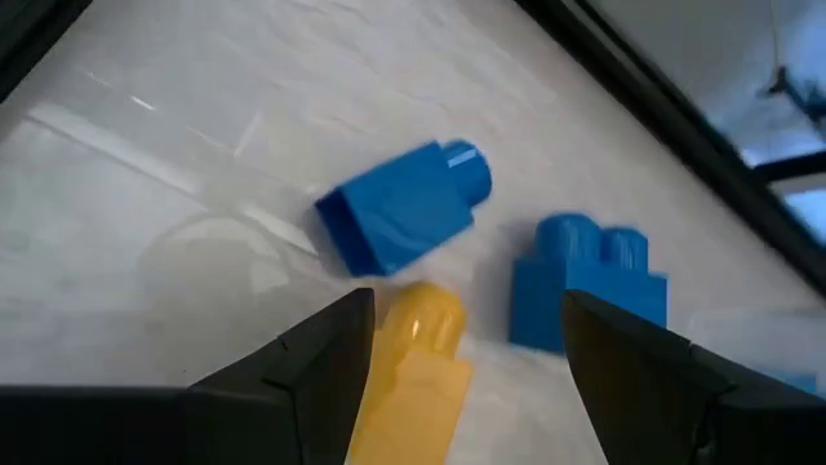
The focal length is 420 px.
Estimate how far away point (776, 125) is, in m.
2.11
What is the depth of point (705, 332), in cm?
25.2
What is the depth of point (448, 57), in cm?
18.8
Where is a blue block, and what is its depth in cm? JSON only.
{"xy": [400, 208], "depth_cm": 13.1}
